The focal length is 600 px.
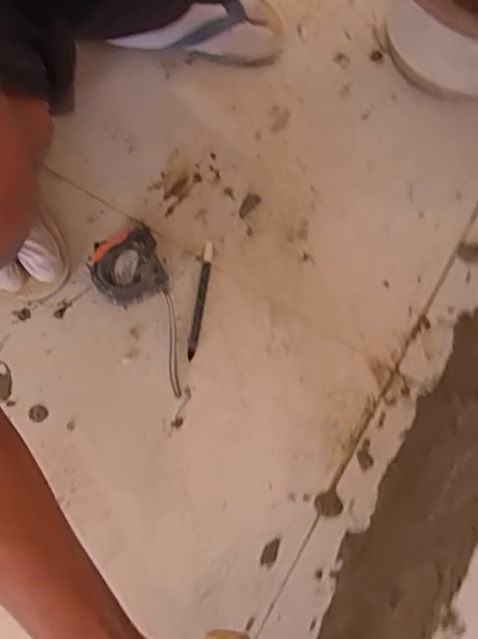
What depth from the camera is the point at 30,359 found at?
1.911 ft

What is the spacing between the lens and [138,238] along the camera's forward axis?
585mm

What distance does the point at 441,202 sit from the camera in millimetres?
673

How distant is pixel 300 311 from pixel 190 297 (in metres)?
0.112

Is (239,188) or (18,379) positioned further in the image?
(239,188)

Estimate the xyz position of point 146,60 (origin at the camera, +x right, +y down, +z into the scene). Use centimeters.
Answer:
(-10.6, -29.5, 67.6)

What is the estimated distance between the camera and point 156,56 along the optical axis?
67.8 cm

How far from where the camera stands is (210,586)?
53.9 cm

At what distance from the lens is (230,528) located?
0.560 m

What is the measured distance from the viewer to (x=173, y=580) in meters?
0.535

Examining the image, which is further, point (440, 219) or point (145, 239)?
point (440, 219)

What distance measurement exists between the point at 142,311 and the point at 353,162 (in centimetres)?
28.9

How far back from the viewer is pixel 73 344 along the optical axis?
590 mm

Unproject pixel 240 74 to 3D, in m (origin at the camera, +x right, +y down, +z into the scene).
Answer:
(0.001, -0.285, 0.695)

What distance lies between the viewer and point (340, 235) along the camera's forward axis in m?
0.648

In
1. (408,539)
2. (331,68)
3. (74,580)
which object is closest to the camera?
(74,580)

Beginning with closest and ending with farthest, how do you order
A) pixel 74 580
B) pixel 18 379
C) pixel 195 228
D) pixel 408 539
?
pixel 74 580 → pixel 408 539 → pixel 18 379 → pixel 195 228

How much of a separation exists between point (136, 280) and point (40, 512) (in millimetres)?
250

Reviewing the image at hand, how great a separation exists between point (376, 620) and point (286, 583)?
0.106 meters

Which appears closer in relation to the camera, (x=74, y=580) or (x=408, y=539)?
(x=74, y=580)

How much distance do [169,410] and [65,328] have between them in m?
0.132

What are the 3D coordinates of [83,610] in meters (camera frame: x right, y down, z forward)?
(-0.099, 0.184, 0.380)

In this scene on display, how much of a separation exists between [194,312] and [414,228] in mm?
257
